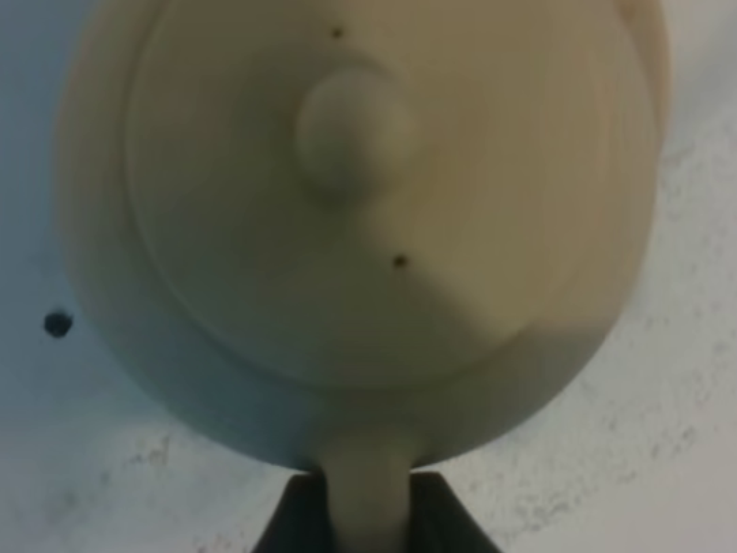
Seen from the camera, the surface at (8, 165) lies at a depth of 16.8cm.
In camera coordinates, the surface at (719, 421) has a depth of 18.3cm.
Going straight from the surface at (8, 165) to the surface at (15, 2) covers 3.2cm.
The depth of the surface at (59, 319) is 17.1cm.
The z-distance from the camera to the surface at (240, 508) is 17.7cm.
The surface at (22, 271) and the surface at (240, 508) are 6.8cm apart.
